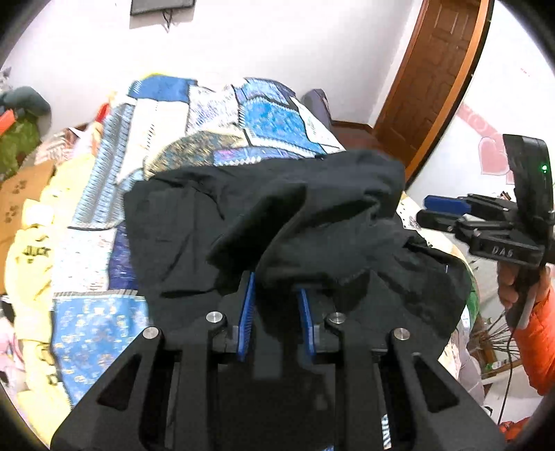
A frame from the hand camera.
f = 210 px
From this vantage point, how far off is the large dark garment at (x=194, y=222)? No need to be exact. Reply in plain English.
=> I'd estimate 260 mm.
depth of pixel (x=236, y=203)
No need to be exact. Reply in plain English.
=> That's 274 mm.
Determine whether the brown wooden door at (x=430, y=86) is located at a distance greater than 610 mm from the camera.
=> Yes
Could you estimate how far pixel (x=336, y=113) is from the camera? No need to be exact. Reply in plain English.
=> Around 1826 mm.
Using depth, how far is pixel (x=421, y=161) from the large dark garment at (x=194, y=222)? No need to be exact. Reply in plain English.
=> It comes to 1329 mm.
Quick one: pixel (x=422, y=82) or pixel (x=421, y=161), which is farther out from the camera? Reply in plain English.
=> pixel (x=422, y=82)
